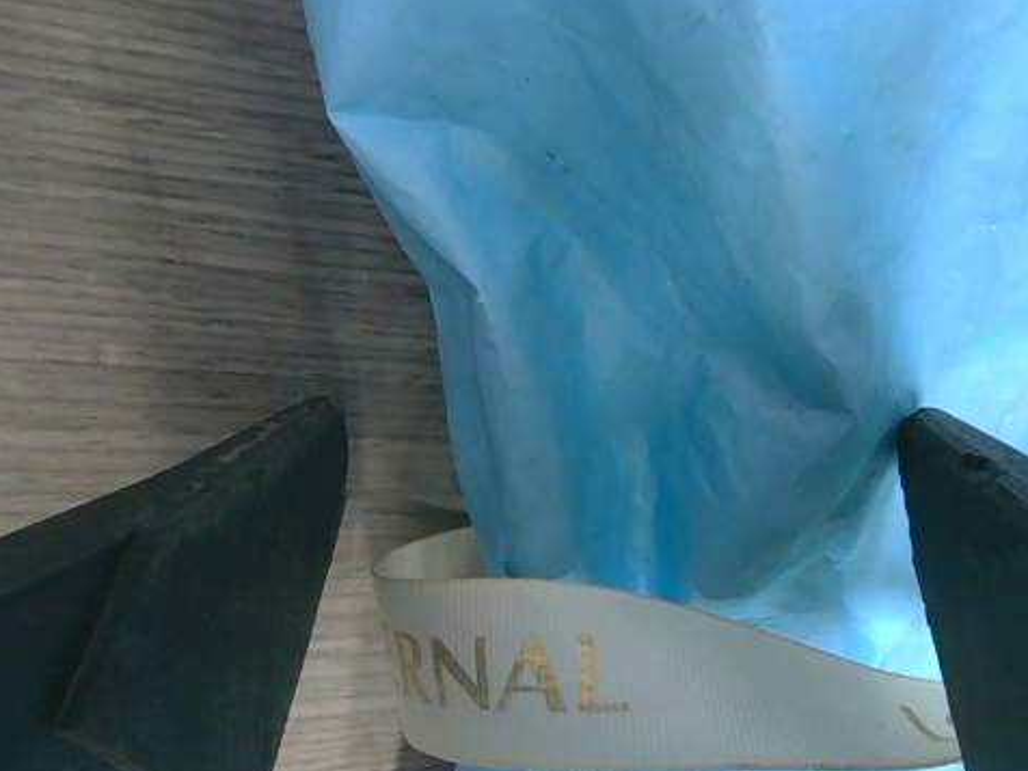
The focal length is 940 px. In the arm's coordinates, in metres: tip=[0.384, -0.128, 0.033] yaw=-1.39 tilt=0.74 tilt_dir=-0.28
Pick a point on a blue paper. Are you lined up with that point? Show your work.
Blue paper: pixel (972, 98)
Spot straight below the gripper: (616, 420)
Gap right in the image ≈ 0.026 m
Gap up in the image ≈ 0.051 m
Image right, in the arm's axes = (cos(yaw), sin(yaw)) = (cos(-1.39), sin(-1.39)) = (0.180, -0.984)
Image up, in the arm's axes = (-sin(yaw), cos(yaw)) = (0.984, 0.180)
Move = gap right · image right + gap up · image up = 0.026 · (0.180, -0.984) + 0.051 · (0.984, 0.180) = (0.055, -0.016) m
New position = tip + move = (0.384, -0.128) + (0.055, -0.016) = (0.439, -0.144) m
Length of the move = √(0.055² + (-0.016)²) = 0.057 m
Lined up (within 0.02 m)? 0.057 ≥ 0.02, so no
